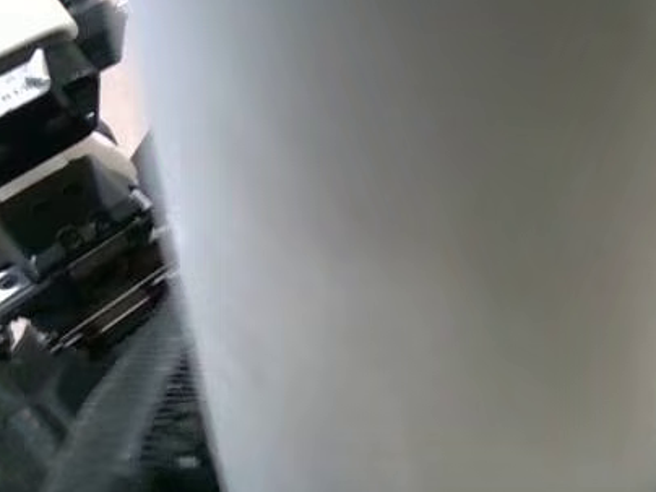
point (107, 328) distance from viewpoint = 20.6 cm.
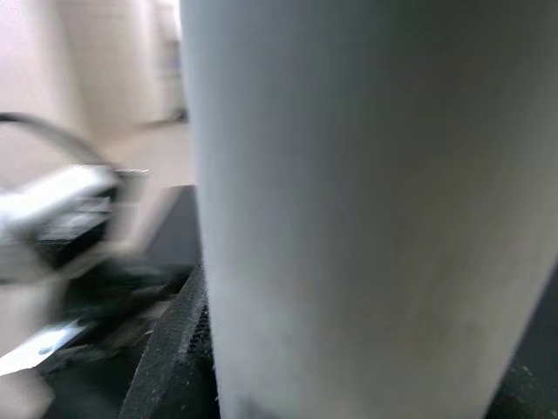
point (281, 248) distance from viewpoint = 5.1 cm.
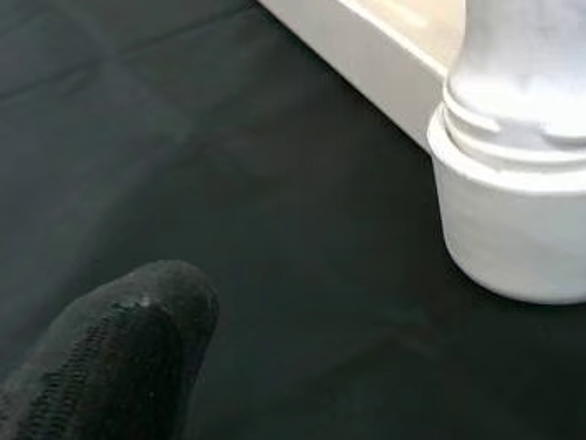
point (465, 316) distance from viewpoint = 17.3 cm.
